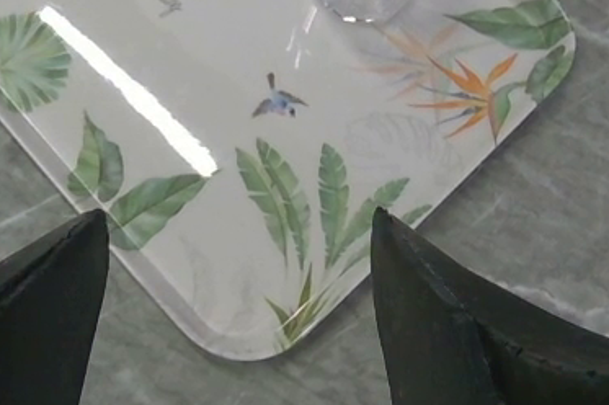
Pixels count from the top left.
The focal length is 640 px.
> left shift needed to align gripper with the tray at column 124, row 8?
yep
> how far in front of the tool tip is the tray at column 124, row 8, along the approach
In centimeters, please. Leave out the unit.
24.9
